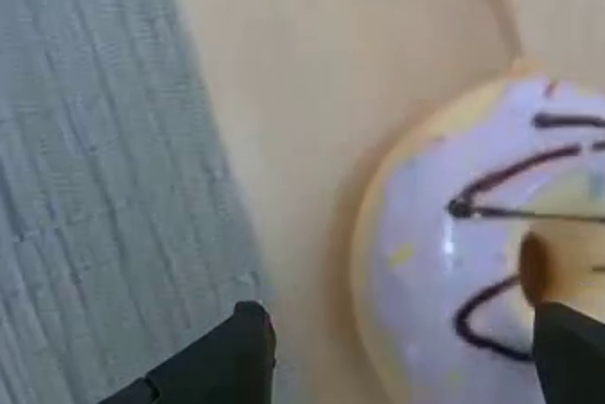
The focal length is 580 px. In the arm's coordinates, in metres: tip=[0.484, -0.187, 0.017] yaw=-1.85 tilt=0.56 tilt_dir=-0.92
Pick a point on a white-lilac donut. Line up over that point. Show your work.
White-lilac donut: at (530, 160)
Going straight down, the gripper lands at: (406, 323)
Offset right in the image ≈ 0.028 m
Offset up in the image ≈ 0.032 m
Image right, in the arm's axes = (cos(yaw), sin(yaw)) = (cos(-1.85), sin(-1.85)) = (-0.276, -0.961)
Image up, in the arm's axes = (-sin(yaw), cos(yaw)) = (0.961, -0.276)
Move = offset right × image right + offset up × image up = 0.028 × (-0.276, -0.961) + 0.032 × (0.961, -0.276) = (0.023, -0.036) m
Goal = tip + move = (0.484, -0.187) + (0.023, -0.036) = (0.507, -0.223) m
Length of the move = √(0.023² + (-0.036)²) = 0.043 m
Already lined up (within 0.02 m)? 0.043 ≥ 0.02, so no
